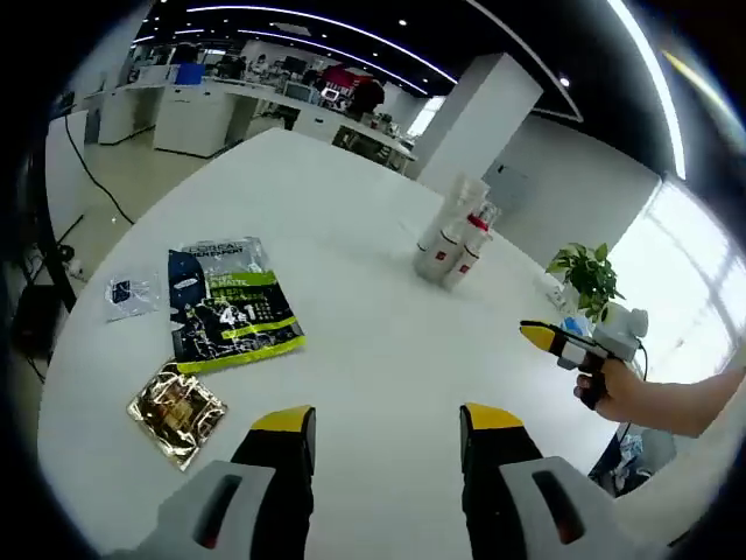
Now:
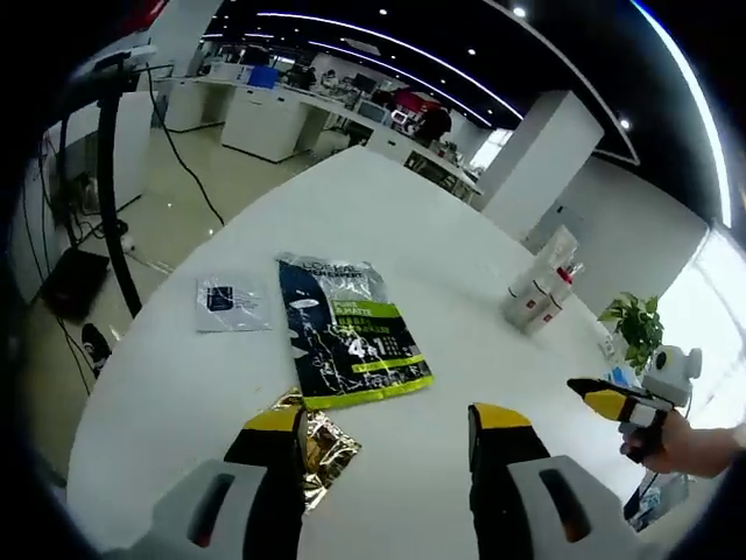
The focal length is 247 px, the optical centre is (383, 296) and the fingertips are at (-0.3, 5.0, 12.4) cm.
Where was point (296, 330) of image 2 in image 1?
[177, 307]
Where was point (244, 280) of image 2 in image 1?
[141, 272]
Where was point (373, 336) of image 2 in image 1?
[244, 303]
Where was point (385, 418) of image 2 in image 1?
[257, 380]
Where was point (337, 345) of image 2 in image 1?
[209, 316]
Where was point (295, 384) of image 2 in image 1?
[172, 353]
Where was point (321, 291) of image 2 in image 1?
[200, 270]
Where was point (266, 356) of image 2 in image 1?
[153, 333]
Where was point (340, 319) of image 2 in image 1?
[214, 292]
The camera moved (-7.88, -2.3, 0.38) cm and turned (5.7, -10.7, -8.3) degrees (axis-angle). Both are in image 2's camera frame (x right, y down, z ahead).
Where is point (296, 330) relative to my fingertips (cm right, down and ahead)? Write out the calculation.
In image 1: (177, 307)
Lens distortion: too large to triangulate
Estimated depth: about 18.2 cm
Right of the camera: about -6.7 cm
Down from the camera: about 2.7 cm
Offset = (right, down, depth) - fingertips = (-6.7, 2.7, 18.2) - (-0.3, 5.0, 12.4) = (-6.4, -2.3, 5.8) cm
If I closed now, would that point be between the fingertips? no
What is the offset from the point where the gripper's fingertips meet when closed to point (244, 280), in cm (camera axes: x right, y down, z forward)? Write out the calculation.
In image 1: (141, 272)
Lens distortion: too large to triangulate
Estimated depth: about 18.5 cm
Right of the camera: about -11.8 cm
Down from the camera: about -1.3 cm
Offset = (right, down, depth) - fingertips = (-11.8, -1.3, 18.5) - (-0.3, 5.0, 12.4) = (-11.5, -6.3, 6.1) cm
If I closed now, would that point be between the fingertips? no
